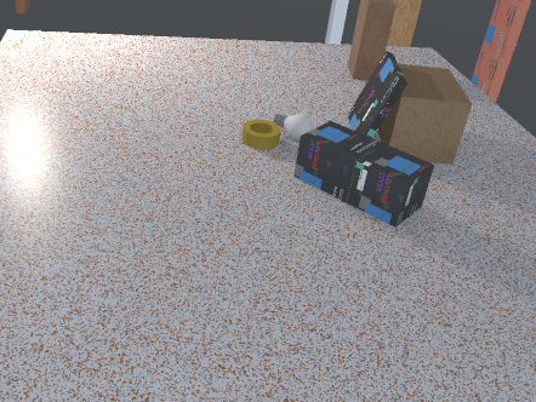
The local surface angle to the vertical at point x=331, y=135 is 90°.
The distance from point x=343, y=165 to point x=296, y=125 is 13.9 centimeters.
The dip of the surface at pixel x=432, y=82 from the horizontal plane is 0°.
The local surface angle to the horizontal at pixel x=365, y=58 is 90°.
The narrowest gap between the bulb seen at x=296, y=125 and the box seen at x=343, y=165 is 4.4 centimeters.
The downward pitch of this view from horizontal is 33°.
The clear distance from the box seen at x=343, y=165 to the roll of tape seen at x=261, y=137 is 6.2 centimeters.
